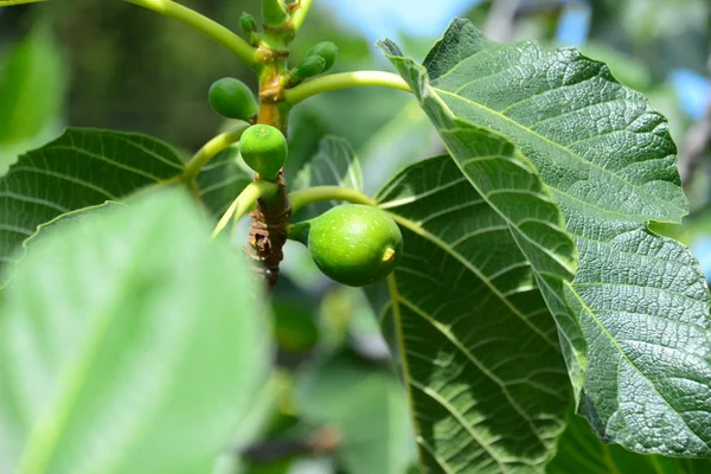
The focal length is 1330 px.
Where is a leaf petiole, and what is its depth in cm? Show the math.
Pixel: (344, 84)
Opposite edges: (284, 91), (404, 79)
Size in the image = sqrt((404 - 284)^2 + (91 - 79)^2) = 121 px
Real size ≈ 4.3 cm
Depth = focal length * real size / size in the image = 1330 * 4.3 / 121 = 47.3 cm
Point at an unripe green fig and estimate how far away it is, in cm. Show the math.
Pixel: (352, 243)
Opposite edges: (288, 231), (402, 252)
Size in the image = sqrt((402 - 288)^2 + (252 - 231)^2) = 116 px
Real size ≈ 4.0 cm
Depth = focal length * real size / size in the image = 1330 * 4.0 / 116 = 45.9 cm
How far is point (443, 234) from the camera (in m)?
0.530
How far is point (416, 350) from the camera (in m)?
0.552
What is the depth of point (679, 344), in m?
0.449
